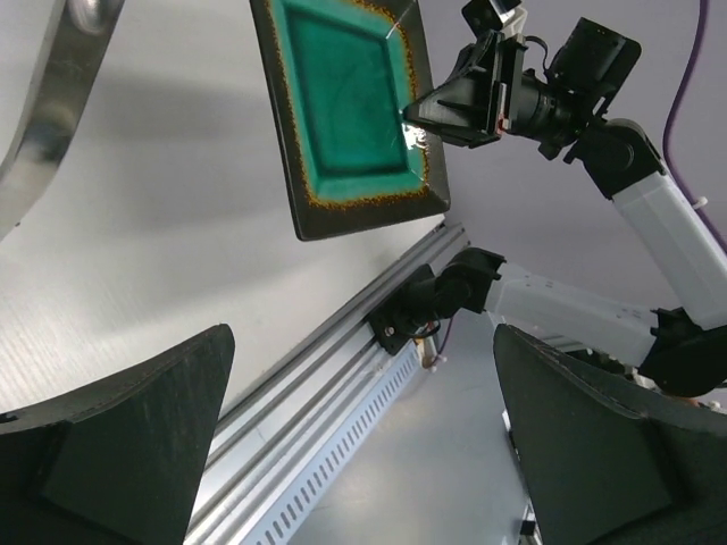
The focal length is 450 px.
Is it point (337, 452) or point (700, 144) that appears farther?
point (700, 144)

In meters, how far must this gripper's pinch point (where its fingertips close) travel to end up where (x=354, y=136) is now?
0.240

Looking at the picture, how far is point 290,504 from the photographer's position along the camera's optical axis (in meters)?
0.436

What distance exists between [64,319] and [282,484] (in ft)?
0.808

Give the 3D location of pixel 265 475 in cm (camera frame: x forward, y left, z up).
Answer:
(42.2, 9.6, -18.6)

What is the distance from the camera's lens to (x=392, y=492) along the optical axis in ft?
1.818

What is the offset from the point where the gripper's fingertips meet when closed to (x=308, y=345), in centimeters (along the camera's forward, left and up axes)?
(35.7, 6.4, -5.8)

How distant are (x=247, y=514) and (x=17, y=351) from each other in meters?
0.231

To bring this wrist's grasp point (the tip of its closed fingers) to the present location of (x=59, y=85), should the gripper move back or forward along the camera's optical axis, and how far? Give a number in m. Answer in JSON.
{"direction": "forward", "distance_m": 0.039}

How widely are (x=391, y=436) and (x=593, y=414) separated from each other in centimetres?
52.7

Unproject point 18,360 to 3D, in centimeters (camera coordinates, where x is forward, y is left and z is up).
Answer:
(30.0, 23.6, -5.5)

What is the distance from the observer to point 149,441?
3.63 inches

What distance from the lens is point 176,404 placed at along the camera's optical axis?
0.105m

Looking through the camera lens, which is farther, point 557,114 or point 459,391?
point 459,391

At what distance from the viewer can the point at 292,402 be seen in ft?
1.538

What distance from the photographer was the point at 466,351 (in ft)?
2.596

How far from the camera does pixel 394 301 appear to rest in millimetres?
643

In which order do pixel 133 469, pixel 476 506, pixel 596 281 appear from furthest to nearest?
pixel 596 281 → pixel 476 506 → pixel 133 469

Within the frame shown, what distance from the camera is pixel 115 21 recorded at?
0.185 m

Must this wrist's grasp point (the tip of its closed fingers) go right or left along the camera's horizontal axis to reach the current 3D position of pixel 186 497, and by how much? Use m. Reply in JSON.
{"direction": "left", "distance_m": 0.044}

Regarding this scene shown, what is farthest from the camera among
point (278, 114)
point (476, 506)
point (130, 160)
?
point (476, 506)

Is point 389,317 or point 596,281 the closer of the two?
point 389,317

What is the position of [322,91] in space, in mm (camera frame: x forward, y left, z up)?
(325, 32, 138)

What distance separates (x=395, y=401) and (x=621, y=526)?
543mm

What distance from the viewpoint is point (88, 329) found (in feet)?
1.103

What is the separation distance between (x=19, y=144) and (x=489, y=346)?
79.8cm

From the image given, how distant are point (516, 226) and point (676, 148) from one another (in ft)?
0.920
